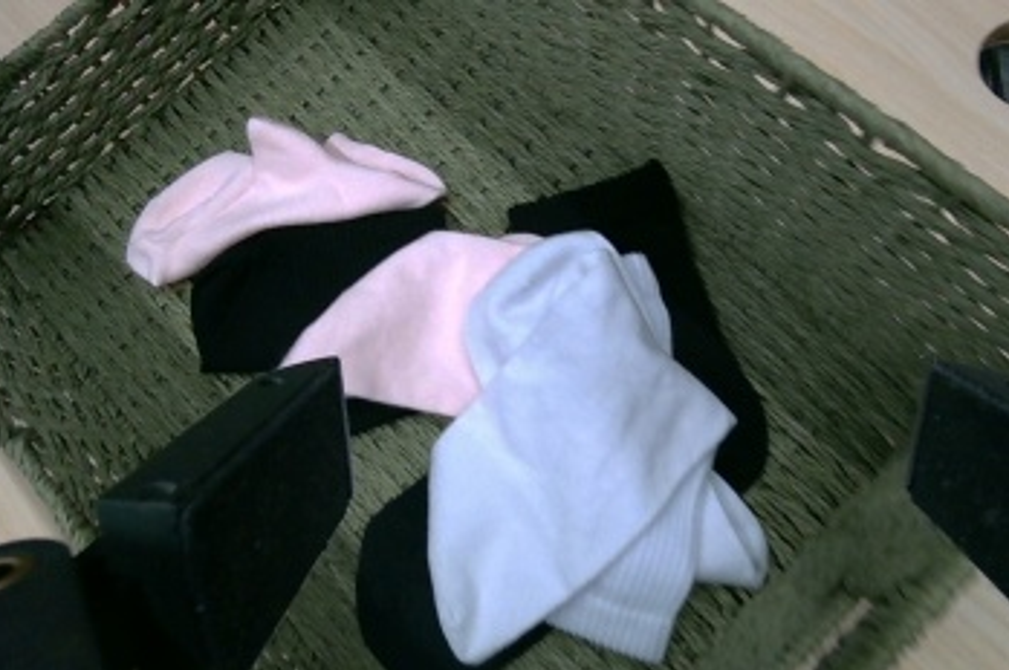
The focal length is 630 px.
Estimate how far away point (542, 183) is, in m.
0.29
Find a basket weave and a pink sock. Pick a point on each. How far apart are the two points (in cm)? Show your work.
Basket weave: at (880, 267), depth ≈ 20.4 cm
Pink sock: at (302, 183), depth ≈ 28.7 cm
Offset in the image plane ≈ 22.9 cm
Depth offset = 28.7 - 20.4 = 8.3 cm
Distance = sqrt(offset in the image plane^2 + depth offset^2) = sqrt(22.9^2 + 8.3^2) = 24.4 cm
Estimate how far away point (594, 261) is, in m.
0.25
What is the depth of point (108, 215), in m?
0.32
